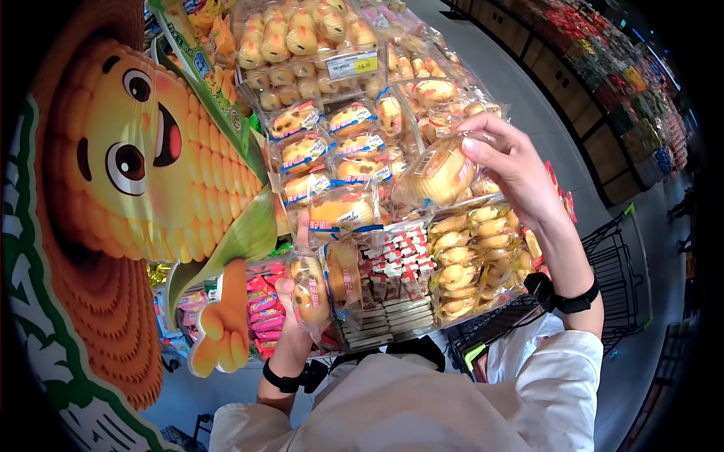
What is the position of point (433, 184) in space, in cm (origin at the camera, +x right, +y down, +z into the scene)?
(5.8, -3.2, 16.5)

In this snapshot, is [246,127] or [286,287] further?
[246,127]

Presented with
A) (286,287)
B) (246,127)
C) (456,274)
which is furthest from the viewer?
(456,274)

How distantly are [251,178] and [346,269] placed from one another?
16.5 cm

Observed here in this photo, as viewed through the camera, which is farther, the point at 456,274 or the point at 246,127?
the point at 456,274

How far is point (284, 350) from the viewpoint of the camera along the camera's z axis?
298mm

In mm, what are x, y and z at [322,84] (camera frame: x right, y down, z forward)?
(-56, -240, 335)

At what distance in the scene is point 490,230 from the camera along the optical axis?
0.415 meters

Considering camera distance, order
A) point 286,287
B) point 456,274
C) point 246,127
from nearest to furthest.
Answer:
point 286,287 < point 246,127 < point 456,274

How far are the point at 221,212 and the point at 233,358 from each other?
0.124 metres

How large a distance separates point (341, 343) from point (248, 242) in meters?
0.383

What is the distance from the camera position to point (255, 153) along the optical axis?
29.8 cm

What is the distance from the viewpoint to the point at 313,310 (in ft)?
0.739

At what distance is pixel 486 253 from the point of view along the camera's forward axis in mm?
399

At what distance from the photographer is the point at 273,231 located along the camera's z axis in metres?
0.302

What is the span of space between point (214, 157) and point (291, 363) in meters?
0.295

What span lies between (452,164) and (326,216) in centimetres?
13.9

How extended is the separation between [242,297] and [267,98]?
319 mm

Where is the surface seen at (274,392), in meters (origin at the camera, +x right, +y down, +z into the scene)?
(-0.129, 0.263, 0.282)

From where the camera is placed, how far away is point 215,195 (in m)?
0.177

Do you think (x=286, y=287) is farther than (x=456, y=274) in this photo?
No

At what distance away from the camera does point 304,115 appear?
1.041ft

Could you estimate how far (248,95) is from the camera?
301mm
